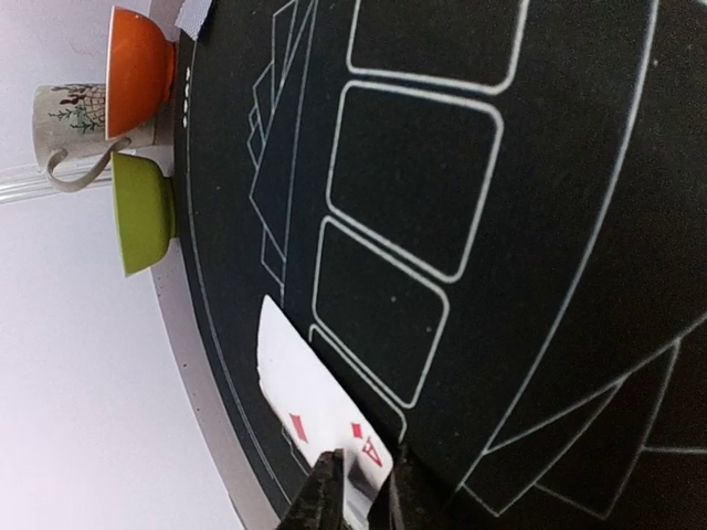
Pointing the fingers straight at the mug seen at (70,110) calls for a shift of 30 cm left and 13 cm up.
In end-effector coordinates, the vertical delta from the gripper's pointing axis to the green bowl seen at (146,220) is 2 cm up.
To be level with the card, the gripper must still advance 2 cm.
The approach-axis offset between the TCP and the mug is 25 cm.
